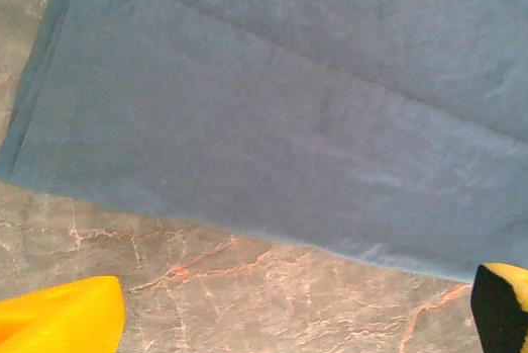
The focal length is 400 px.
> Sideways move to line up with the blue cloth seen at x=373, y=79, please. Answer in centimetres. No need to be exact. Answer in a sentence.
My estimate is 5 centimetres right.
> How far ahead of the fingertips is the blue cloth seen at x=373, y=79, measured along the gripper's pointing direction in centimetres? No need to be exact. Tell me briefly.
Something like 20 centimetres.
